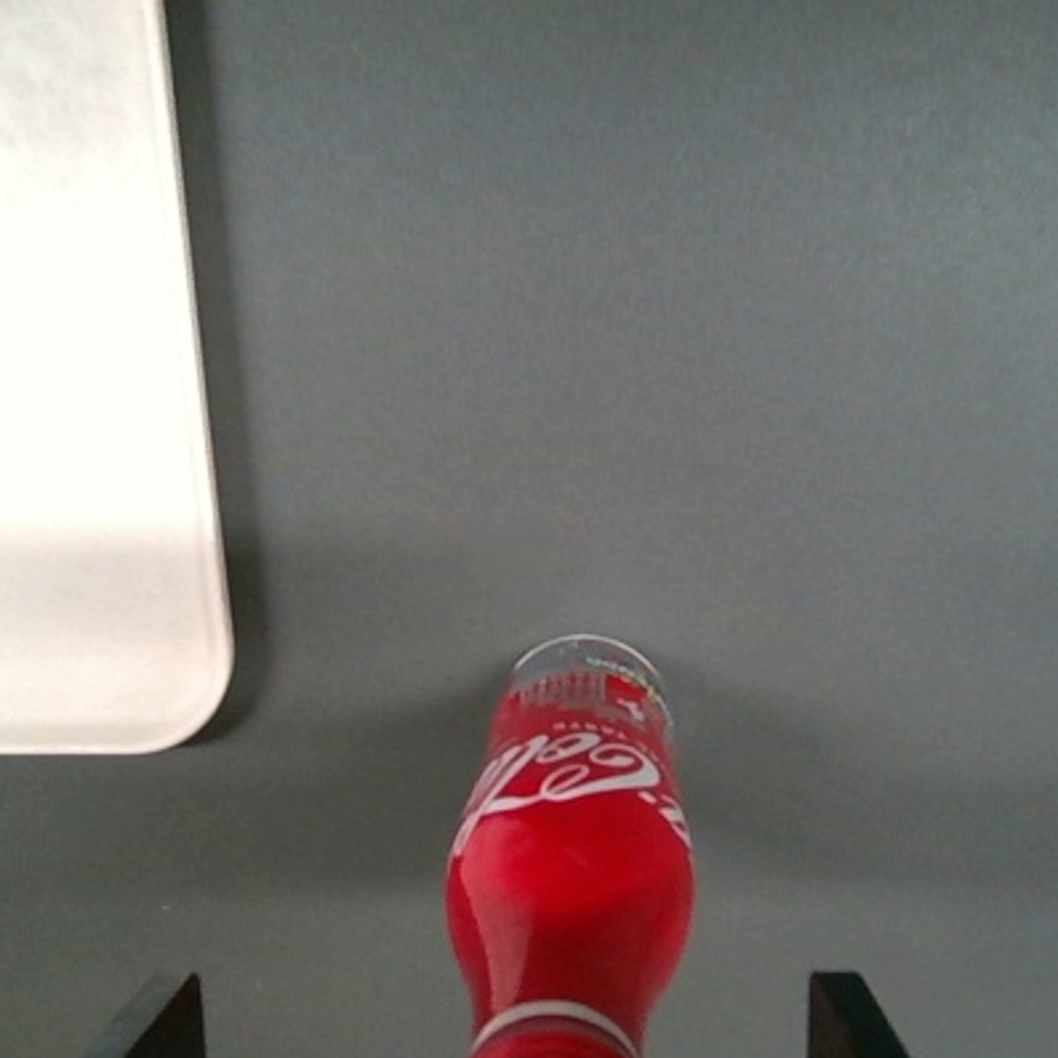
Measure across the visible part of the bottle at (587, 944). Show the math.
Physical span ≈ 4.2 cm
Edges: (451, 944), (686, 944)
Apparent span = 686 − 451 = 235 px
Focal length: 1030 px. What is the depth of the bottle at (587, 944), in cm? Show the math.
Distance from the camera = focal length × physical span / apparent span = 1030 × 4.2 / 235 = 18.4 cm
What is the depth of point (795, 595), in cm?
29.6
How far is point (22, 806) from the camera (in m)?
0.321
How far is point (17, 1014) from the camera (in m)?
0.343
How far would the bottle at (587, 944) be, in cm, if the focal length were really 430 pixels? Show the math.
Distance from the camera = focal length × physical span / apparent span = 430 × 4.2 / 235 = 7.7 cm
